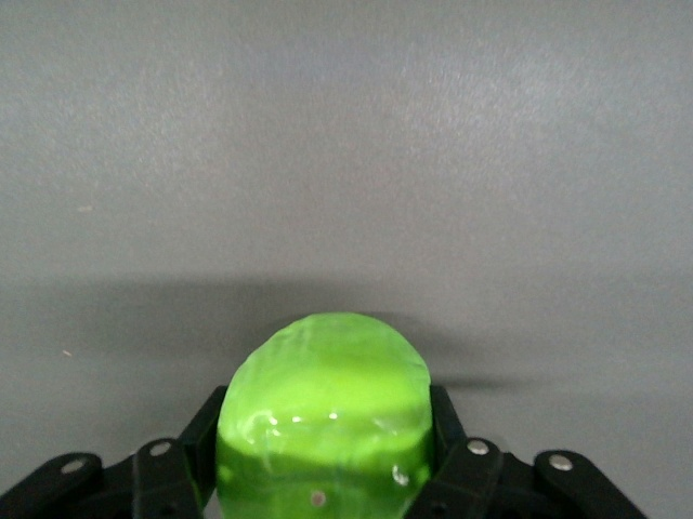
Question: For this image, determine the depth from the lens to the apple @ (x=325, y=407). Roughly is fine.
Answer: It's about 11 centimetres away.

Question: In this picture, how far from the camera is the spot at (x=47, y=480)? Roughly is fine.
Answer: The spot at (x=47, y=480) sits about 10 centimetres away.

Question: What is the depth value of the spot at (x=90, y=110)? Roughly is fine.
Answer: 16 centimetres, roughly.

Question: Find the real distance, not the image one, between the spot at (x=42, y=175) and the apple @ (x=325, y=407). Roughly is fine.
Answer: Close to 14 centimetres.

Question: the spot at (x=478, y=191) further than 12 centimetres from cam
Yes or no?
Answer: yes

